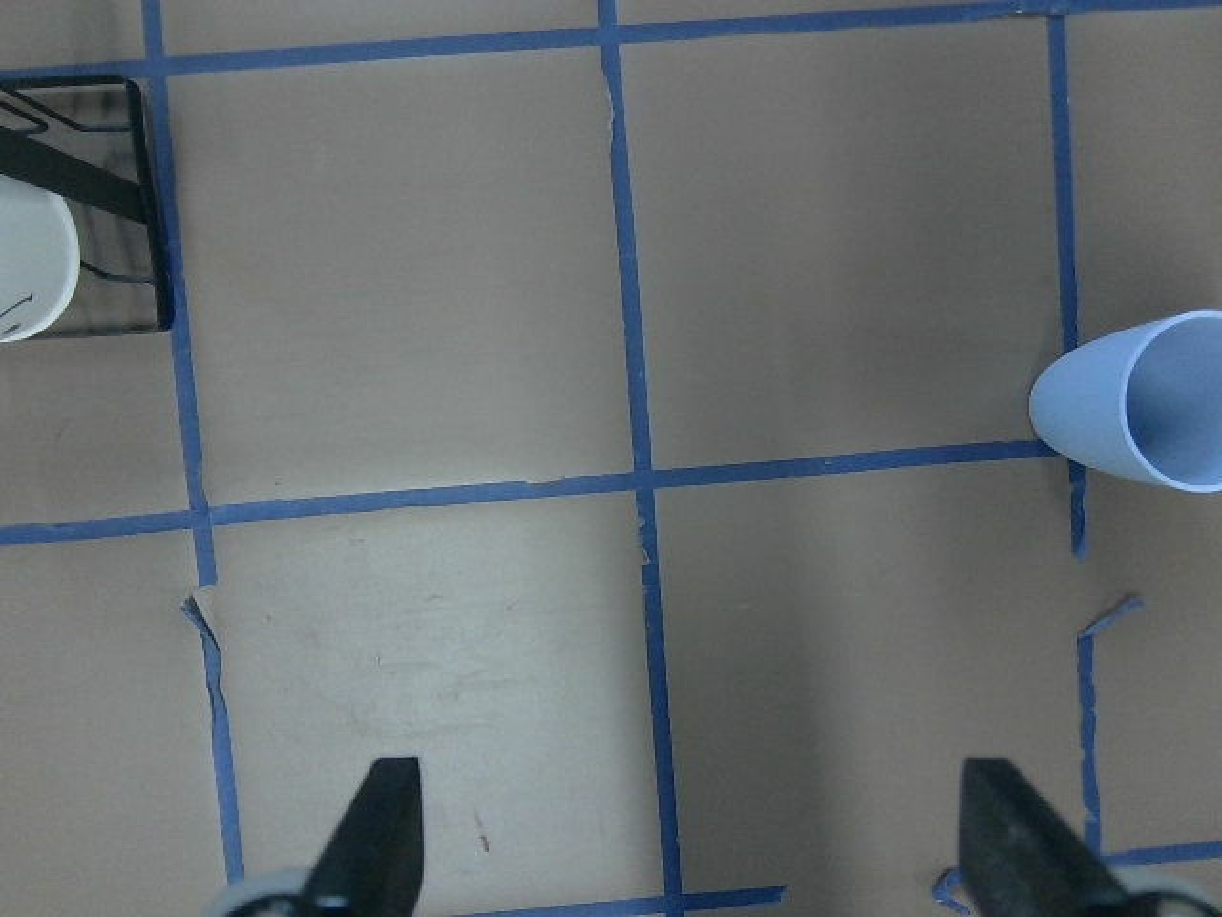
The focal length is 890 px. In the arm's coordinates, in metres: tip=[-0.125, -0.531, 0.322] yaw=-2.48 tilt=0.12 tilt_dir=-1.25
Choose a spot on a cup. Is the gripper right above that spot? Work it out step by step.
Cup: at (1117, 421)
Spot straight below the gripper: (621, 564)
Error right in the picture ≈ 0.218 m
Error up in the picture ≈ 0.070 m
Picture right, in the arm's axes = (cos(yaw), sin(yaw)) = (cos(-2.48), sin(-2.48)) = (-0.789, -0.614)
Picture up, in the arm's axes = (-sin(yaw), cos(yaw)) = (0.614, -0.789)
Move = error right × picture right + error up × picture up = 0.218 × (-0.789, -0.614) + 0.070 × (0.614, -0.789) = (-0.129, -0.189) m
Goal = tip + move = (-0.125, -0.531) + (-0.129, -0.189) = (-0.254, -0.720) m
Length of the move = √((-0.129)² + (-0.189)²) = 0.229 m
Lined up (within 0.02 m)? 0.229 ≥ 0.02, so no
